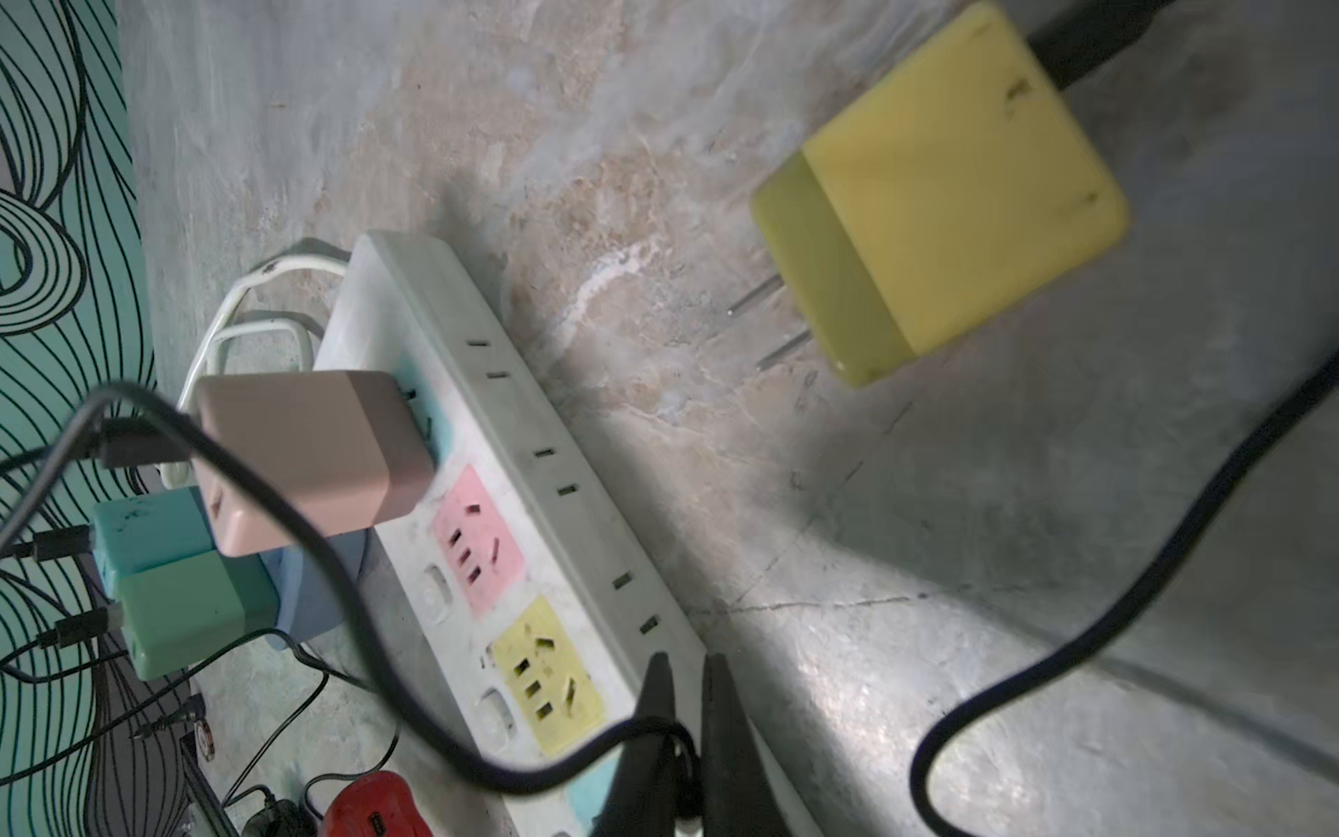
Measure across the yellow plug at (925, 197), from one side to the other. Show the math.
Actual size: about 3.9 cm
Opposite edges: (861, 96), (999, 312)
Size in the image = sqrt((999 - 861)^2 + (312 - 96)^2) = 256 px
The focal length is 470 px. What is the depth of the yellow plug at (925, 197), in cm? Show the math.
Depth = focal length * actual size / size in the image = 470 * 3.9 / 256 = 7.2 cm
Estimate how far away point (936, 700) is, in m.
0.10
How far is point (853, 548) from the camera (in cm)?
11.1
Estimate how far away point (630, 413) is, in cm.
14.1
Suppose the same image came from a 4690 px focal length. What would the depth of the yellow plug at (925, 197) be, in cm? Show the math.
Depth = focal length * actual size / size in the image = 4690 * 3.9 / 256 = 71.4 cm
